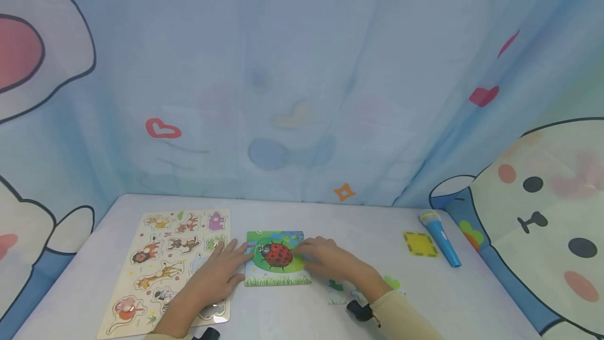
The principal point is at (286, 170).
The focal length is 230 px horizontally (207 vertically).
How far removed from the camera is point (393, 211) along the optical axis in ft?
2.389

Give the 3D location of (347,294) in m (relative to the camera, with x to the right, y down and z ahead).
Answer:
(0.135, 0.303, 0.510)

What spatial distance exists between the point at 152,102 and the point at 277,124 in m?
0.247

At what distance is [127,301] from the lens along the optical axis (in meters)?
0.443

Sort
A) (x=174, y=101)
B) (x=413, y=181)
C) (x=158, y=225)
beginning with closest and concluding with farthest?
(x=174, y=101), (x=158, y=225), (x=413, y=181)

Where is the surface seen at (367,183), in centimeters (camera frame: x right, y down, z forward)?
(23.0, 4.2, 65.4)

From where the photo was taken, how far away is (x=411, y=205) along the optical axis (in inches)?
29.08

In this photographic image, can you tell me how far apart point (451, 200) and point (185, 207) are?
80.3 centimetres

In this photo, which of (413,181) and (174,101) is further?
(413,181)

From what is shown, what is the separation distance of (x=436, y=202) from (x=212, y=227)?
0.685m

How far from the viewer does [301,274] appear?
0.532 metres

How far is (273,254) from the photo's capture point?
0.563 m

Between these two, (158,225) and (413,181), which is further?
(413,181)

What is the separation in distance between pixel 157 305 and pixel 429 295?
0.582 metres

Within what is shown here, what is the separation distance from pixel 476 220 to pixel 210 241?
0.741 metres

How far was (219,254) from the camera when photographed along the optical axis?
1.743 ft

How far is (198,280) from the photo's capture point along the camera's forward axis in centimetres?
43.7

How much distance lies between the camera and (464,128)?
55.8cm

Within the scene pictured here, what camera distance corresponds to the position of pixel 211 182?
0.637 m

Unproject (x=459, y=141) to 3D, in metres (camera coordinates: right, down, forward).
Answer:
(0.435, -0.079, 0.581)

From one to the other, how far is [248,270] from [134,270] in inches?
9.50

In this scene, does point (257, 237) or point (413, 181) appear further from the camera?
point (413, 181)

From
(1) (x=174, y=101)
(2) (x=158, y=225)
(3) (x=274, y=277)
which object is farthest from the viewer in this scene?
(2) (x=158, y=225)
